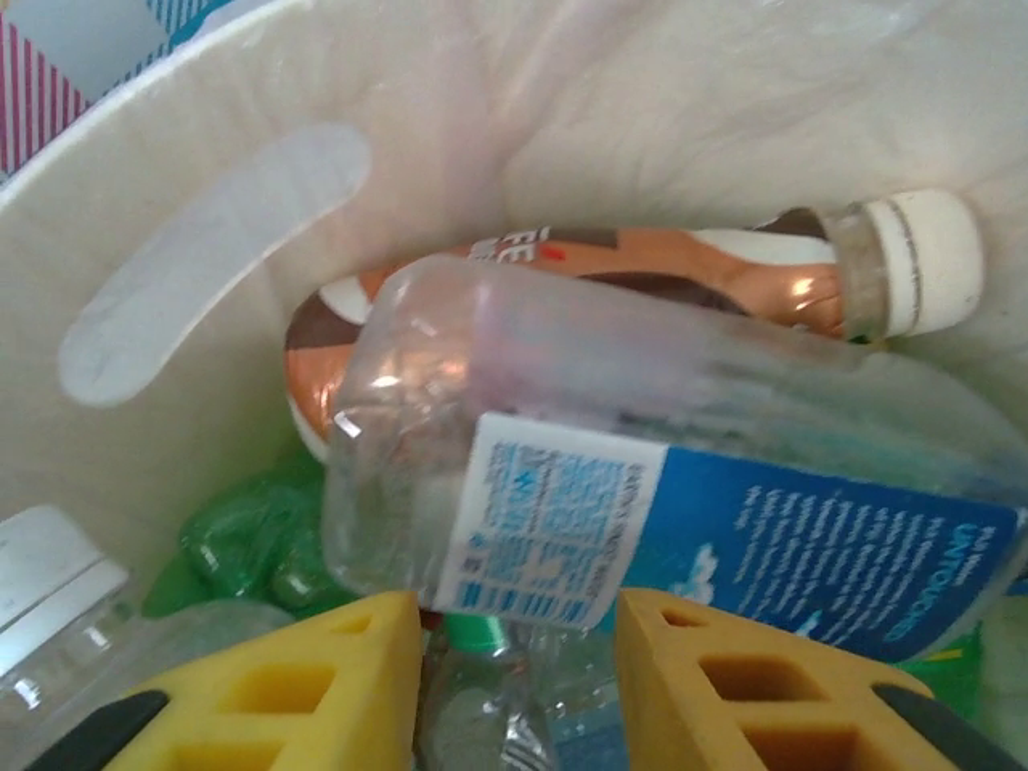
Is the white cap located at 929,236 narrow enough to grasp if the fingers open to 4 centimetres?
Yes
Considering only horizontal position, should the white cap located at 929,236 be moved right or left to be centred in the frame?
Left
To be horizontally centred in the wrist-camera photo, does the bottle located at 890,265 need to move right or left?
Left
